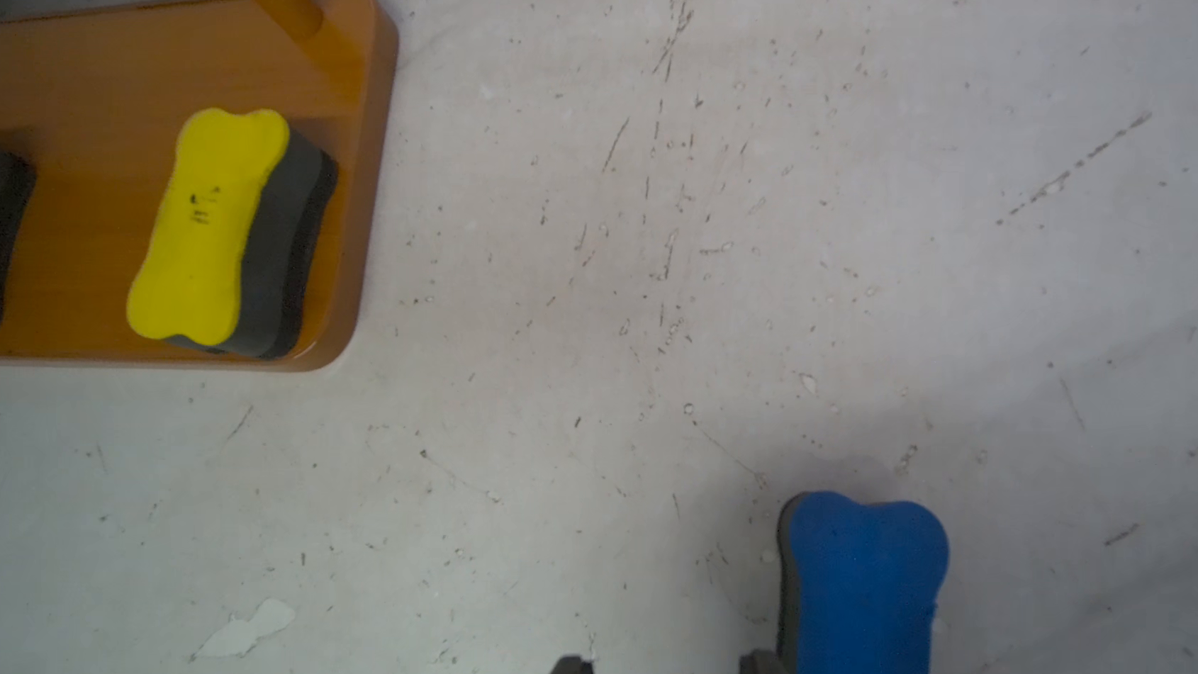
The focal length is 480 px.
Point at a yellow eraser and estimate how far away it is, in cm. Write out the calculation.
Pixel: (227, 153)
Endpoints: (176, 335), (237, 115)
Size in pixels = sqrt((237 - 176)**2 + (335 - 115)**2) = 228 px
Actual size ~ 6.6 cm
Distance = focal length * actual size / size in pixels = 480 * 6.6 / 228 = 13.9 cm
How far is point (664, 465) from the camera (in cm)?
14.4
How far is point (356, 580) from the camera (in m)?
0.150
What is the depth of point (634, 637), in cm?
13.7
